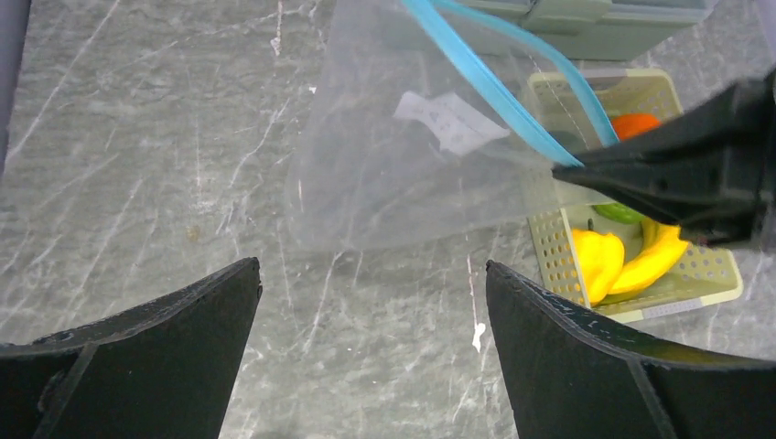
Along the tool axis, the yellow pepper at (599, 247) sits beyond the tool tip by 6.9 in.
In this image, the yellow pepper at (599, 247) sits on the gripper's right.
